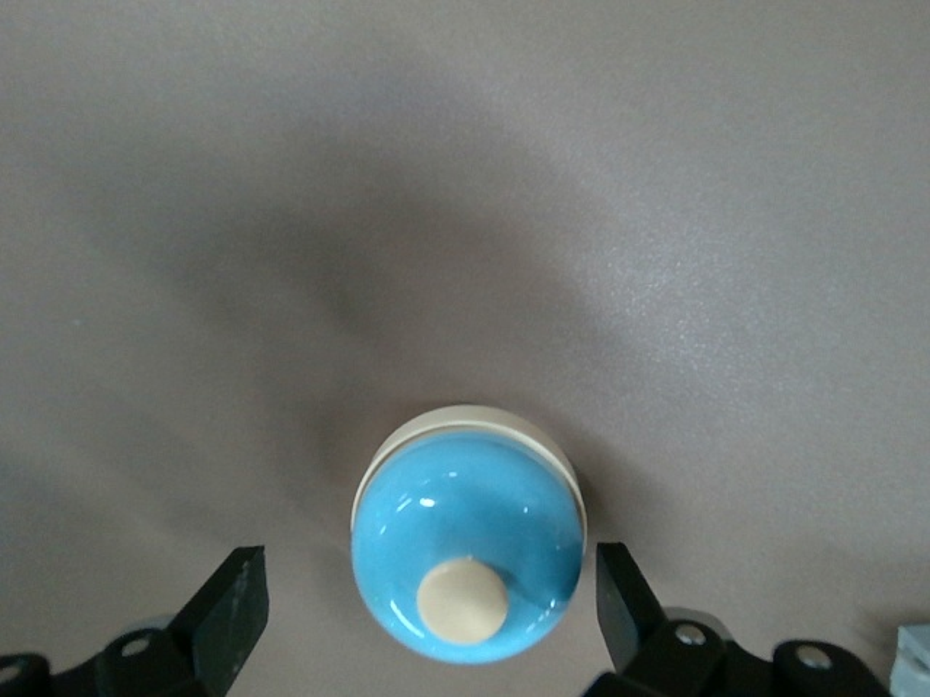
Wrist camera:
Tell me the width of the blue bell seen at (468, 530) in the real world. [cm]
About 5.6 centimeters
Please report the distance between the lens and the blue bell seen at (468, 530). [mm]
About 121 millimeters
